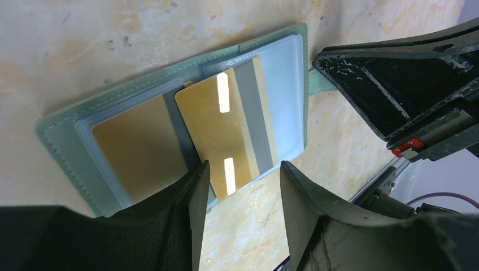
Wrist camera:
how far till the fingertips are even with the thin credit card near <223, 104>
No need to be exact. 25 mm
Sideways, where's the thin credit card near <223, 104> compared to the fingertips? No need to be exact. left 11 mm
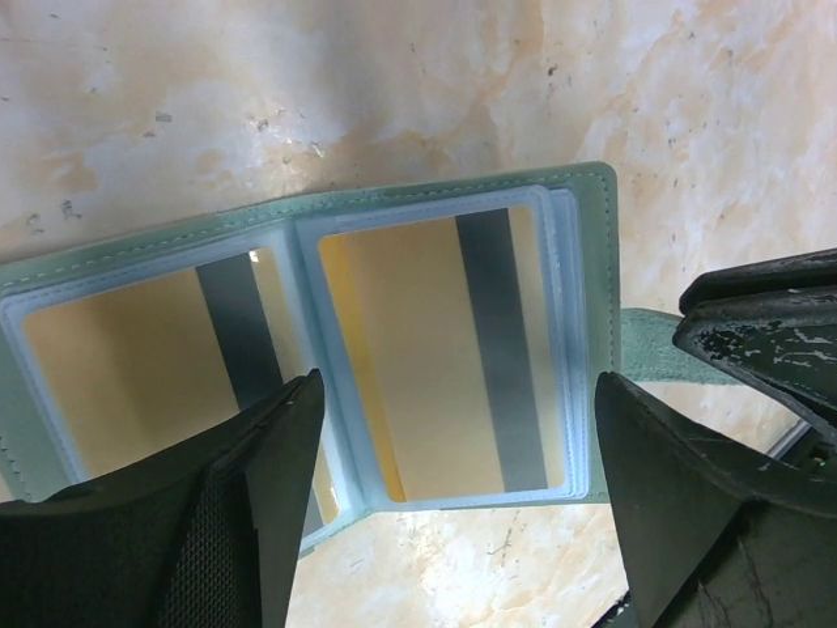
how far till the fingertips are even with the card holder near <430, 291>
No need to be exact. 15 mm
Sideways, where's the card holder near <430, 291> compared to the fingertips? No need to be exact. left 7 mm
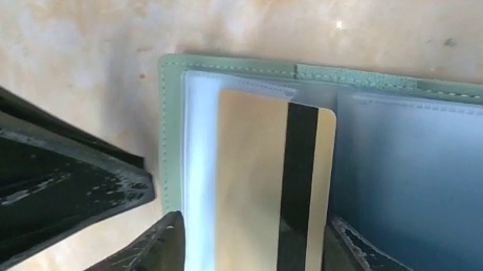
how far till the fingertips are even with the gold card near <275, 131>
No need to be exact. 14 mm
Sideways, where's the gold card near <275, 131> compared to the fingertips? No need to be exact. right 7 mm
